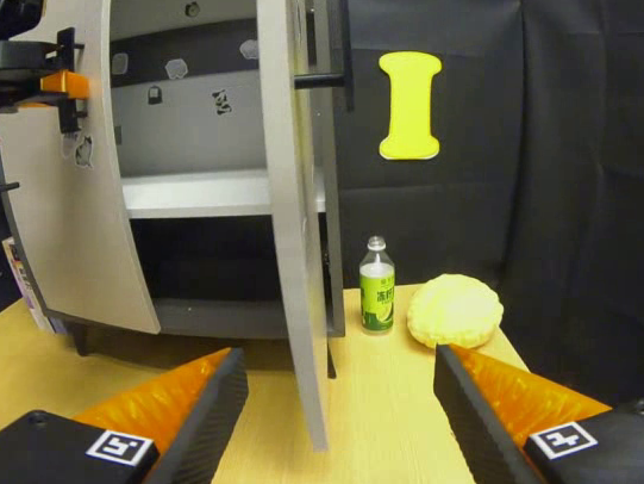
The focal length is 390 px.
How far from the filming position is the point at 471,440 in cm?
9.7

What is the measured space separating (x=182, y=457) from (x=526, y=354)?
42.84 inches

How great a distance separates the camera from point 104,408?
97mm

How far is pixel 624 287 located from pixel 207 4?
3.373ft

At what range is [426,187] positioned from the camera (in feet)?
2.651

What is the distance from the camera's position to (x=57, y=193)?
0.366m

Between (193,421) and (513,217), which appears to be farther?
(513,217)

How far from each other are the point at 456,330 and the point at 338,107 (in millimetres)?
527

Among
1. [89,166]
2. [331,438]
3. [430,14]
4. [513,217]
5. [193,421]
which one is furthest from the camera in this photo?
[513,217]

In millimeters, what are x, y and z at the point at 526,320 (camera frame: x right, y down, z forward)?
(553, 264, 923)

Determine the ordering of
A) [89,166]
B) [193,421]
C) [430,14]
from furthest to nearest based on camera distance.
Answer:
[430,14] → [89,166] → [193,421]

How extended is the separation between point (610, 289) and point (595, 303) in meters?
0.059

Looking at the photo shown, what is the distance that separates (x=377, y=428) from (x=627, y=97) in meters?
0.810

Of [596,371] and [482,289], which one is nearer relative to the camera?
[482,289]

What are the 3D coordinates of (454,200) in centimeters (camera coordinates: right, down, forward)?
(30.1, -10.0, 82.7)

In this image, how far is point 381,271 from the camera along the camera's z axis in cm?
58.1

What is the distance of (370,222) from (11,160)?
69.4cm

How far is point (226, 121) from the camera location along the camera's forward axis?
57.1 centimetres

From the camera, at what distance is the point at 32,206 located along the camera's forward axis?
0.381 m

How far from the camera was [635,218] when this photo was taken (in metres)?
0.589

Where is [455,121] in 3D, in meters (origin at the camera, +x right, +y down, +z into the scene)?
(0.293, -0.292, 0.754)

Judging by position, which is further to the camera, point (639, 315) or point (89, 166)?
point (639, 315)

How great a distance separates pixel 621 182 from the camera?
1.987ft
